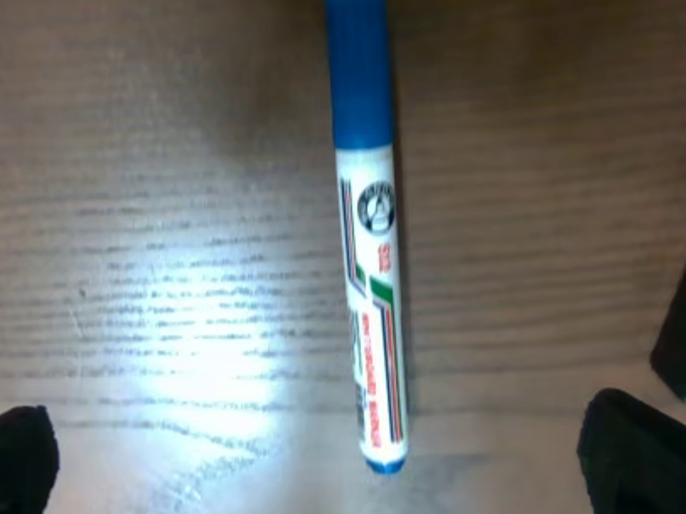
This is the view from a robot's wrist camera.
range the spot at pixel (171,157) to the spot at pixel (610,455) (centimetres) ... 12.4
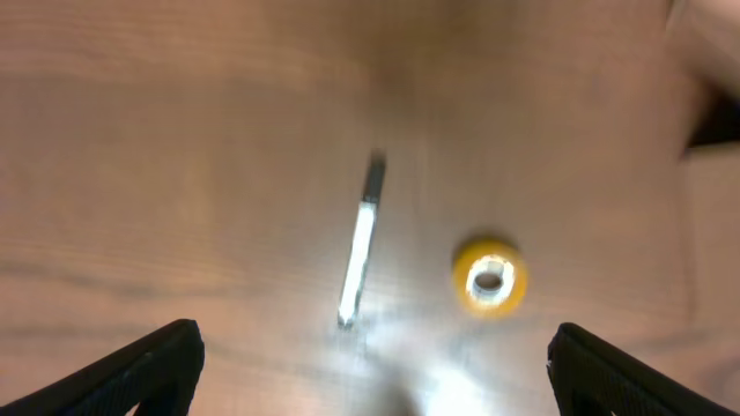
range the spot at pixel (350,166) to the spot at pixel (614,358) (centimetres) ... 26.4
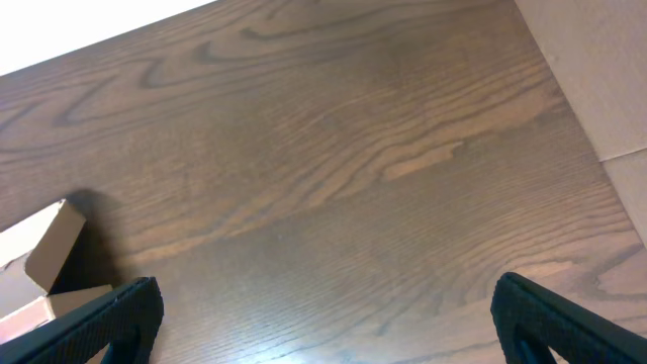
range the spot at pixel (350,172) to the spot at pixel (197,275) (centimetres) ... 24.5
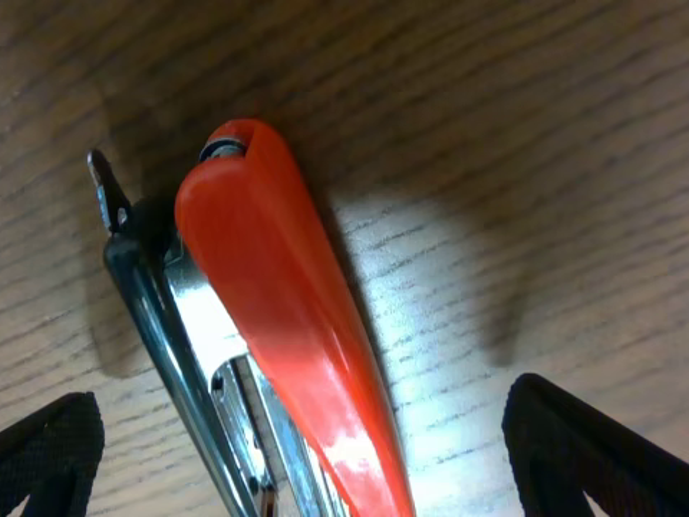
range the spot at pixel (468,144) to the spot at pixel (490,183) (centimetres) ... 0.8
